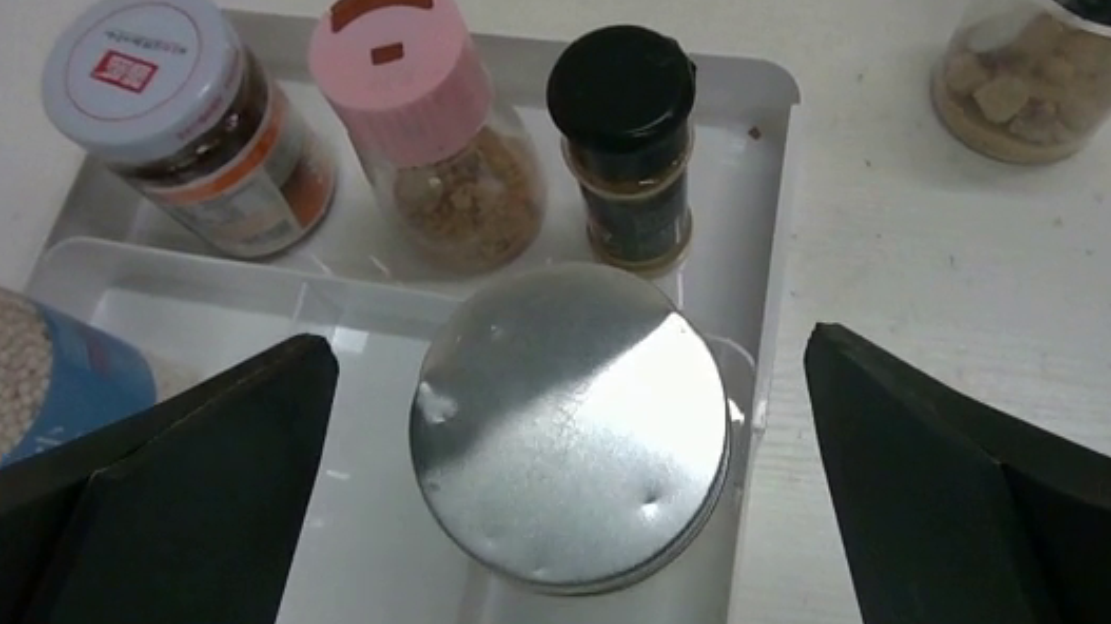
Prompt: Which is the far one, the pink-capped bottle at (x=445, y=150) or the silver-capped jar at (x=572, y=401)?
Response: the pink-capped bottle

Prompt: Determine the physical width of the silver-capped jar at (x=572, y=401).
Response: ~0.056 meters

Prompt: What's the 3D distance the silver-capped jar at (x=572, y=401) to the pink-capped bottle at (x=445, y=150)?
Response: ~0.128 meters

